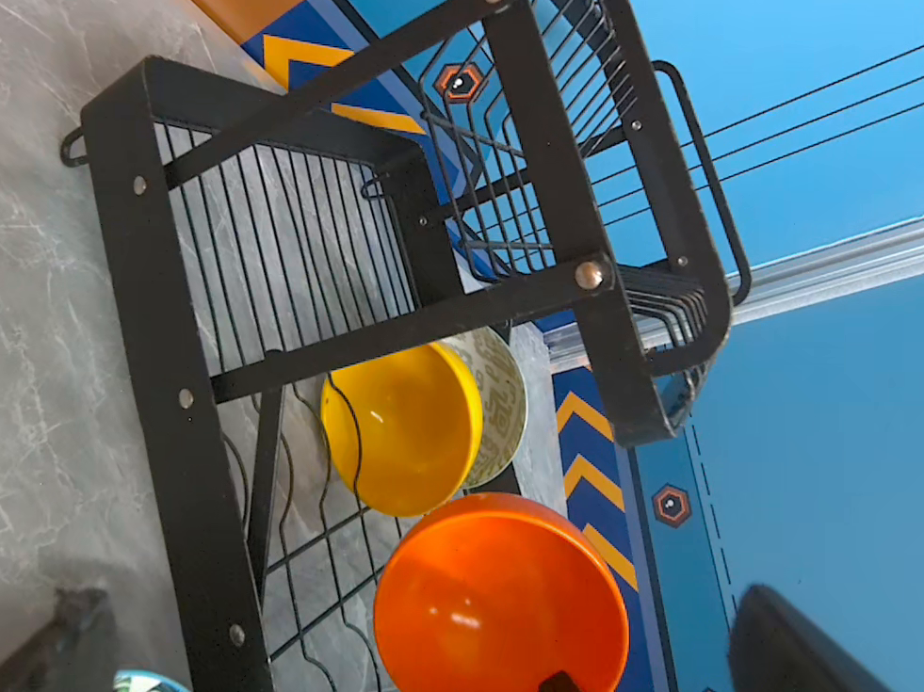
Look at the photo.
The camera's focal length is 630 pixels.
gripper advance to level with the orange bowl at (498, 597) (meters): 0.137
fingers to the dish rack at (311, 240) forward along the gripper's pointing direction (meters): 0.368
the dish rack left-right relation to gripper: left
